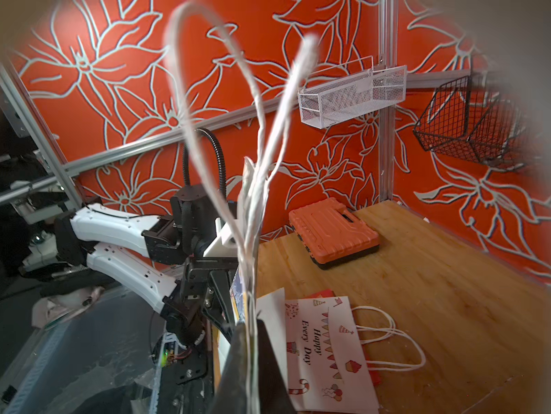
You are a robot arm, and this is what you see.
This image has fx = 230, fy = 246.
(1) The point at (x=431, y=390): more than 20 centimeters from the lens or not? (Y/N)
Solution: Y
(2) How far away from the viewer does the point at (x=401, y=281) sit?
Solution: about 62.3 centimeters
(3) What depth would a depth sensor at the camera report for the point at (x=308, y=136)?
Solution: about 79.9 centimeters
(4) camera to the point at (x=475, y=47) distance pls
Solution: about 55.9 centimeters
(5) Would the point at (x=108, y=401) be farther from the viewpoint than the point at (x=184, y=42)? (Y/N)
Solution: N
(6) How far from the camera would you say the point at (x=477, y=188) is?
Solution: about 65.8 centimeters
